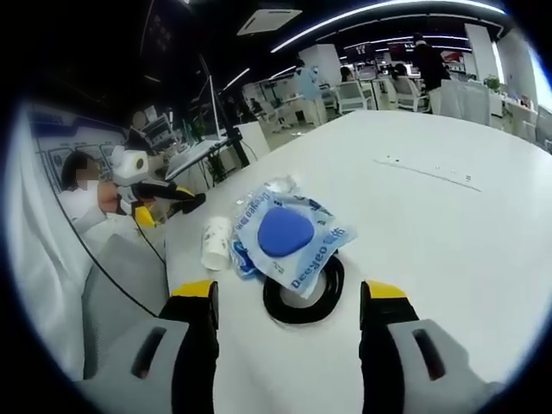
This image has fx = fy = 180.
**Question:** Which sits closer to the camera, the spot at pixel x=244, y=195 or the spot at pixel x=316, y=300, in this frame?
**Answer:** spot at pixel x=316, y=300

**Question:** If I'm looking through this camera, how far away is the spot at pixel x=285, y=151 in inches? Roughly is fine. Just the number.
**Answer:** 28

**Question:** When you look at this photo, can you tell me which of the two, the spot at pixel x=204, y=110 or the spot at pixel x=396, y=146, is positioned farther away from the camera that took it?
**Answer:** spot at pixel x=204, y=110

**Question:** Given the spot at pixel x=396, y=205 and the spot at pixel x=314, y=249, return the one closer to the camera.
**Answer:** spot at pixel x=314, y=249

